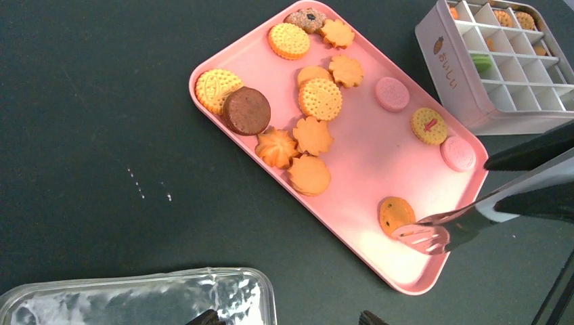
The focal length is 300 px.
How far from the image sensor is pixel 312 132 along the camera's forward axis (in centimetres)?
29.0

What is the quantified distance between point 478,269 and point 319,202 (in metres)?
0.187

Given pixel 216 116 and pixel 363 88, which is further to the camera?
pixel 363 88

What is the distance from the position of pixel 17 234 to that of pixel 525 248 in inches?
19.07

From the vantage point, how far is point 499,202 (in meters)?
0.164

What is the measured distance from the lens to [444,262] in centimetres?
28.3

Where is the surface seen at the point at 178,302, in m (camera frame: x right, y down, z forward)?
(-0.083, 0.102, 0.217)

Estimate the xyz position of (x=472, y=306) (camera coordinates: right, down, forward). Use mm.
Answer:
(182, 140, 289)

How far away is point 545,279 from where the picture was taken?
0.326m

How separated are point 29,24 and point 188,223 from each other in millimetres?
235

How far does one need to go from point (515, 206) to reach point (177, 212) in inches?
9.13

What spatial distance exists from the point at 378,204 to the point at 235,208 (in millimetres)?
142

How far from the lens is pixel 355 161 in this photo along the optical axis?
30.8 centimetres

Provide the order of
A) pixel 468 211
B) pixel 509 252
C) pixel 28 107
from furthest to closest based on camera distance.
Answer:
pixel 509 252, pixel 28 107, pixel 468 211

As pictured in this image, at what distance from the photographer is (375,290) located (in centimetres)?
26.7

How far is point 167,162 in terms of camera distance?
256 millimetres

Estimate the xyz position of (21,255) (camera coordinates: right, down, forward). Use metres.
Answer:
(-0.189, 0.064, 0.205)

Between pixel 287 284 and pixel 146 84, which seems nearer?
pixel 287 284

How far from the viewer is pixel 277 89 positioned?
313 millimetres

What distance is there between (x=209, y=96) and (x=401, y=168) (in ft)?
0.700

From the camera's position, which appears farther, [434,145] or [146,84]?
[434,145]

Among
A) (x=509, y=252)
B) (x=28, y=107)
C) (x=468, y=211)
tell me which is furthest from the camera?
(x=509, y=252)

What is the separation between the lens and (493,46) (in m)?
0.399
